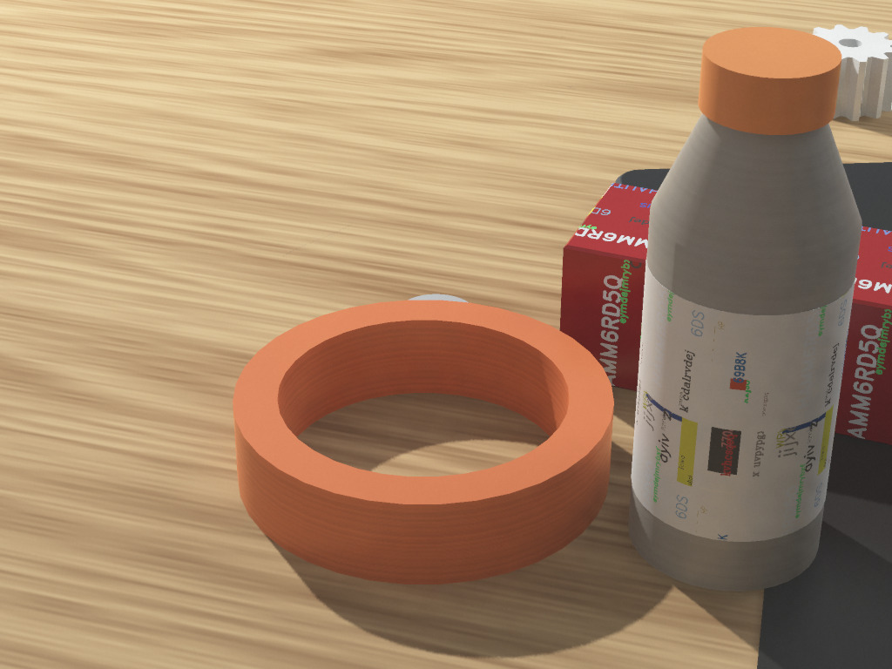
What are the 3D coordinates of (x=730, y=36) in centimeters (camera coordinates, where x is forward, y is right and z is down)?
(40.4, 6.3, -6.6)

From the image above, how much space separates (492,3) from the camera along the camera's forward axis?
79.2 cm

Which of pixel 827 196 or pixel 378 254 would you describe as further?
pixel 378 254

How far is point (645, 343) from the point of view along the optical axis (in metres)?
0.43

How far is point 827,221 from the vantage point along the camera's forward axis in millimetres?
399

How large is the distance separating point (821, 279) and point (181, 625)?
0.17 m

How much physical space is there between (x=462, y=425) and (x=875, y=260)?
0.400 feet

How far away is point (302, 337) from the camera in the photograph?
49.9 cm

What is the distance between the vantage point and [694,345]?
0.41 m

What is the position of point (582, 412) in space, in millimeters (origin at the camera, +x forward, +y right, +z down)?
(467, 35, 20)

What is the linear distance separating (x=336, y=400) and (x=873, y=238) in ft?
0.51

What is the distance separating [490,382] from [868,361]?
0.10m

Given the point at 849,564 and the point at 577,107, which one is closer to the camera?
the point at 849,564

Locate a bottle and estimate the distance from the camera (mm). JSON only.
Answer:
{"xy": [745, 320], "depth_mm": 403}

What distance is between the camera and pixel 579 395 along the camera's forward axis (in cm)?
47.4

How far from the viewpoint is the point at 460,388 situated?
517 millimetres

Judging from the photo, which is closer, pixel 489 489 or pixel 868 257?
pixel 489 489

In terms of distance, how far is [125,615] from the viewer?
0.43 metres
